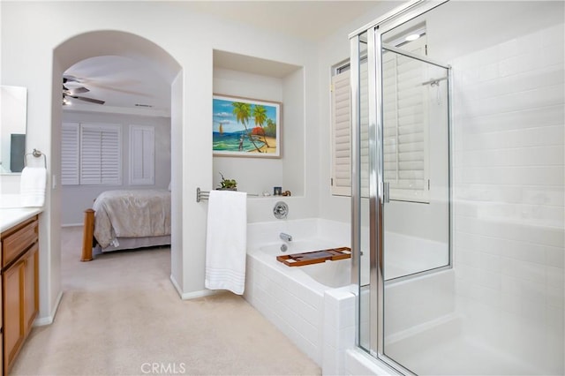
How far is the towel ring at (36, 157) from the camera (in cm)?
235.2
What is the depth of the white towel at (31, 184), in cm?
225.8
